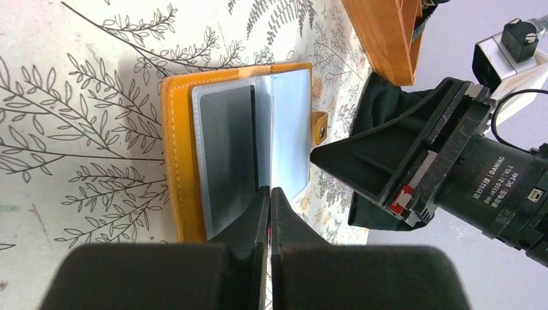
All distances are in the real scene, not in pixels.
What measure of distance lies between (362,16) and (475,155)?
0.605 feet

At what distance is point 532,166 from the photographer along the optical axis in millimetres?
160

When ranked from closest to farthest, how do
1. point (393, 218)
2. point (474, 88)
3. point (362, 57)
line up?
point (474, 88)
point (362, 57)
point (393, 218)

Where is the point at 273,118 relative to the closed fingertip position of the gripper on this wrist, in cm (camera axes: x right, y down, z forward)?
(0.1, -4.2, 1.7)

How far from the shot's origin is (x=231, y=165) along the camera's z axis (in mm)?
134

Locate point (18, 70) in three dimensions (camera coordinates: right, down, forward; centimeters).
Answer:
(-7.4, -2.5, 8.0)

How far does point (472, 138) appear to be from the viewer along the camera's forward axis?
177mm

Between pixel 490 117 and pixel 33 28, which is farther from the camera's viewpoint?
pixel 490 117

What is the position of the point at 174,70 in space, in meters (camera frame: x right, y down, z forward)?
(-0.045, -0.039, 0.123)

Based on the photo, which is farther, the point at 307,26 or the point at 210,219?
the point at 307,26

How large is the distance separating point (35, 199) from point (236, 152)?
0.078 m

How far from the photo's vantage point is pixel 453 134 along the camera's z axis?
173 millimetres

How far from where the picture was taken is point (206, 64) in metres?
0.138

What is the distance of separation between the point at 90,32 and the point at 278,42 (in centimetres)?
12.0

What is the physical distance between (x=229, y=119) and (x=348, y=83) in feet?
0.741

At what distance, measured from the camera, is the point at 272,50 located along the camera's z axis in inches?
7.20

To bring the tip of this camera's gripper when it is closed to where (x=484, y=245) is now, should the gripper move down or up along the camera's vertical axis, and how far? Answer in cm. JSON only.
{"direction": "down", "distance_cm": 13.9}

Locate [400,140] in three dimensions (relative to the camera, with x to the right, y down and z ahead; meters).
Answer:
(0.092, -0.013, 0.203)

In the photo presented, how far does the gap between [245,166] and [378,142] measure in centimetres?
11.5

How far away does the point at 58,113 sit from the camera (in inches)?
3.50

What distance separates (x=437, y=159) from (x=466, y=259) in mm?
458

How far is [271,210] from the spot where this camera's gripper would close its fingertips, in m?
0.039

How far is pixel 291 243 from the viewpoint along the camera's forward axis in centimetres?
7.7

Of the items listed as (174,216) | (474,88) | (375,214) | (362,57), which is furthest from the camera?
(375,214)

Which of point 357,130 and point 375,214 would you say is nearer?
point 357,130

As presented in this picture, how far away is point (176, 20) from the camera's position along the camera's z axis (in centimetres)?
12.0

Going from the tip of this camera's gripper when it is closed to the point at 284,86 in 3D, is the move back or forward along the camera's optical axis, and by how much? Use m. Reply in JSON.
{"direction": "forward", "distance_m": 0.025}
